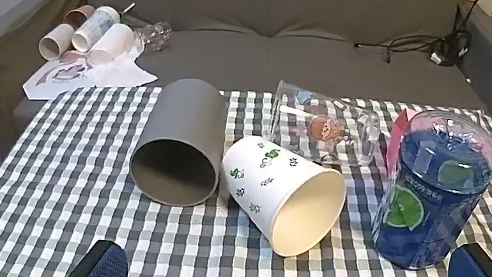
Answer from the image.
<question>Please say whether the blue plastic bottle appears left or right of the white paper cup at pixel (x=278, y=208) in the photo.</question>
<answer>right</answer>
<question>Given a 4 cm finger opening, is the grey cup at pixel (x=175, y=130) too wide?</question>
<answer>Yes</answer>
<question>In the camera view, which way is the grey cup at pixel (x=175, y=130) from the blue plastic bottle: left or right?</question>
<answer>left</answer>
<question>In image coordinates, must the blue plastic bottle move up or down to reach the white paper cup at pixel (x=278, y=208)?</question>
<answer>down</answer>
<question>Please say whether the white paper cup at pixel (x=278, y=208) is too wide for gripper fingers that open to 3 cm.</question>
<answer>Yes</answer>
<question>In this photo, which way must the grey cup at pixel (x=175, y=130) travel vertically to reach the white paper cup at pixel (x=278, y=208): up or down?</question>
<answer>down</answer>
